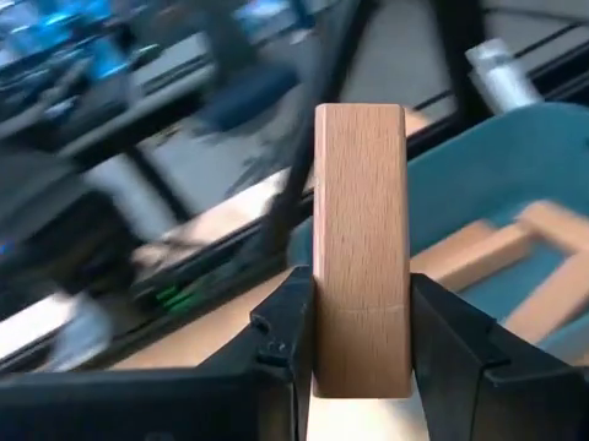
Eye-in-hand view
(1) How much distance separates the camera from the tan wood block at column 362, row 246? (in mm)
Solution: About 95 mm from the camera.
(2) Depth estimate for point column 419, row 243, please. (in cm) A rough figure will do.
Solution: I'd say 29 cm.
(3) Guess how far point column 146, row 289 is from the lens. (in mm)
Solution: I'd say 379 mm.
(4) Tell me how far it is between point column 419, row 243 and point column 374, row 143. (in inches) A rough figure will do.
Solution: Estimated: 8 in.
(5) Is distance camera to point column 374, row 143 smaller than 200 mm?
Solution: Yes.
